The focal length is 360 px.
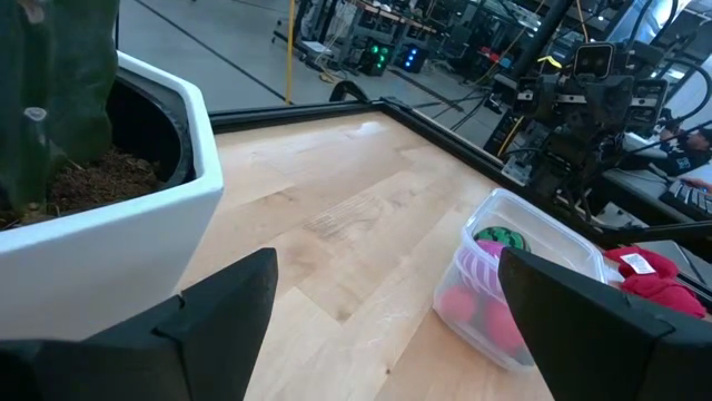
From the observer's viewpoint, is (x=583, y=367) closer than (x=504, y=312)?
Yes

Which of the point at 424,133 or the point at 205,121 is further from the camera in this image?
the point at 424,133

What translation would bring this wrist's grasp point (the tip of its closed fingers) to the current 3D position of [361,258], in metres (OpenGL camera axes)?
(-0.008, -0.032, -0.226)

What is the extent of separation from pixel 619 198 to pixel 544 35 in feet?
1.689

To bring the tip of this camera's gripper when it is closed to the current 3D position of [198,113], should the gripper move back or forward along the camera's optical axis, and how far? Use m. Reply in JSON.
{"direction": "forward", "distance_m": 0.033}

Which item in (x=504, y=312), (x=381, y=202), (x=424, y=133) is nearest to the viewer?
(x=504, y=312)

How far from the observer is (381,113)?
0.753 m

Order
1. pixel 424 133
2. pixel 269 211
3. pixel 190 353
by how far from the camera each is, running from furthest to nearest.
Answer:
pixel 424 133
pixel 269 211
pixel 190 353

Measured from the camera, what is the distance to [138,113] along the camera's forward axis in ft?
0.484

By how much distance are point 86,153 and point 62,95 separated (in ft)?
0.085

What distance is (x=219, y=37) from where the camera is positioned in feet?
10.834

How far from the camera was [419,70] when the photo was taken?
428.1cm

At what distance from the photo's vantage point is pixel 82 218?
0.269 feet

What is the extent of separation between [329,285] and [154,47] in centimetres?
304.7

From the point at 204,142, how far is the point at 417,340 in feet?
0.738

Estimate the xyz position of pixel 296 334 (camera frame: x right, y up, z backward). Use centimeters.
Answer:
(-4.2, -8.8, -24.2)

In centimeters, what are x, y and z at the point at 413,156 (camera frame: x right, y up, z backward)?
(9.3, 8.1, -61.6)

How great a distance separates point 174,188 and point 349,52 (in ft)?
13.564

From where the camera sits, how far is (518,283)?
96mm

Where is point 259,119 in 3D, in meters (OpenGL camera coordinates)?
(-0.129, 0.109, -0.468)

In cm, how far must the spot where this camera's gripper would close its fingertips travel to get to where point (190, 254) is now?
7.0

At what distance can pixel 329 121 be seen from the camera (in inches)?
23.24

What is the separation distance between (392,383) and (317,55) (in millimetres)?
3938

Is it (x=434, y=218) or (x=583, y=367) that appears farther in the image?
(x=434, y=218)

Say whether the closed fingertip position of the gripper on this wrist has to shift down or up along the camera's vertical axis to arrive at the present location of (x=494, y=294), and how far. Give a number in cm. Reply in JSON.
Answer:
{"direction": "down", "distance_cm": 4.8}

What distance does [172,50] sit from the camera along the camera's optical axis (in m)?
2.724

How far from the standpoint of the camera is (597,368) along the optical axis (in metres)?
0.069
